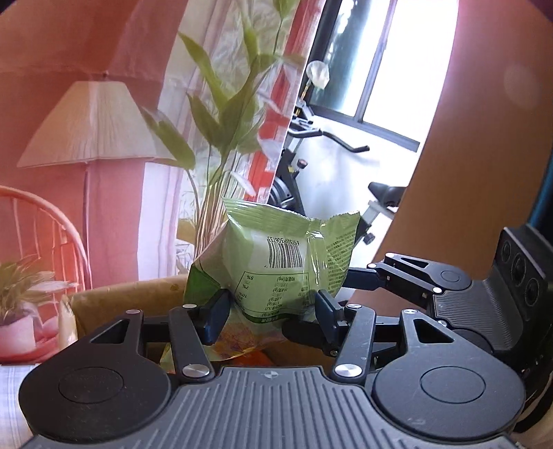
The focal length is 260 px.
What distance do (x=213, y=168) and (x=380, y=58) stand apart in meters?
1.473

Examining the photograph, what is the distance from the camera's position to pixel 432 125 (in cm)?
49.1

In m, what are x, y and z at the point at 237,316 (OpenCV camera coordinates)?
(-0.018, 0.042, 0.124)

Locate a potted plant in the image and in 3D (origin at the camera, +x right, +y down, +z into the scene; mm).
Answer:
(221,114), at (-103, -234, 462)

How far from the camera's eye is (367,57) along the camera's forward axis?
53.10 inches

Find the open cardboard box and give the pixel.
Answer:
[131, 297]

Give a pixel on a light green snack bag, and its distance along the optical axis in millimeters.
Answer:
(277, 263), 124 millimeters

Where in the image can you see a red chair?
[38,221]

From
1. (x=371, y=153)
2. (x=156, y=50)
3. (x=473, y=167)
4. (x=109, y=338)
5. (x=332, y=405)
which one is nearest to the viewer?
(x=332, y=405)

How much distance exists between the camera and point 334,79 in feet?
5.183

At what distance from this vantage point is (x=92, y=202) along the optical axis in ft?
1.098

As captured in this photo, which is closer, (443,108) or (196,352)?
(196,352)

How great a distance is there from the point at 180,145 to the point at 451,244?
2.039 feet

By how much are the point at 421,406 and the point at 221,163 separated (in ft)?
1.763

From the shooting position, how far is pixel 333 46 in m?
1.523

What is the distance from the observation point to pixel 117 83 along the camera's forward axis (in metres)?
0.272

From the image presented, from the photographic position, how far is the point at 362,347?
6.6cm

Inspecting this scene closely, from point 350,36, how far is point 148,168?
5.994 ft

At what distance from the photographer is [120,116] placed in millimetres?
305

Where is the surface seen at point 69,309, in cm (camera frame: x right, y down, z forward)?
(-20.9, 7.9, 19.3)

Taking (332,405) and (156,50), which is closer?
(332,405)

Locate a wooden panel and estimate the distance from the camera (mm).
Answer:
(467,155), 440 mm

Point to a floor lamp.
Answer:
[90,128]
